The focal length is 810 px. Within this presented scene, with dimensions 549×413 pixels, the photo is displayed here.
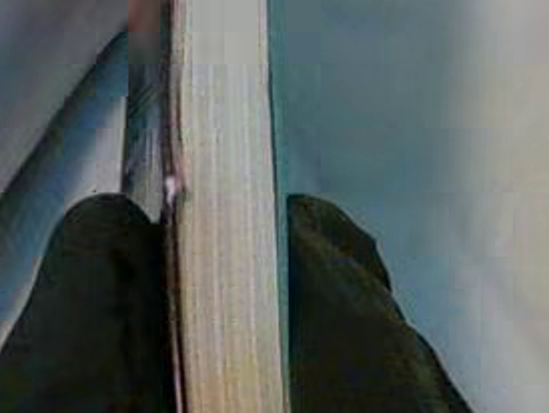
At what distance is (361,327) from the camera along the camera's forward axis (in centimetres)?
7.0

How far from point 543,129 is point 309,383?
0.156 metres

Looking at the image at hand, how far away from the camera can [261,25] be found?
73mm

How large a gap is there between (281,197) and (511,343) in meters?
0.127

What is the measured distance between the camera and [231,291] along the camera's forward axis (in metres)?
0.068

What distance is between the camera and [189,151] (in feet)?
0.229

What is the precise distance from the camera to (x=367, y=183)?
0.216 meters

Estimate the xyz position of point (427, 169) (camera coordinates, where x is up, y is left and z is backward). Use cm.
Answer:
(0.9, -3.7, -21.2)

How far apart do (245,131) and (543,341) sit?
0.428ft

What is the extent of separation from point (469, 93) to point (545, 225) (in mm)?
42

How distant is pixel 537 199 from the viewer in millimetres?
199

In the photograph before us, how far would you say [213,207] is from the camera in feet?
0.227

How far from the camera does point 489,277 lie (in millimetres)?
193

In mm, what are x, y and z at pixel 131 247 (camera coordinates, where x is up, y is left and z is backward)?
(-4, 13, -74)

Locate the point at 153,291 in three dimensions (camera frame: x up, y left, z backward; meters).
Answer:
(-0.008, 0.011, -0.072)

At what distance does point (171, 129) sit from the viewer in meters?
0.070
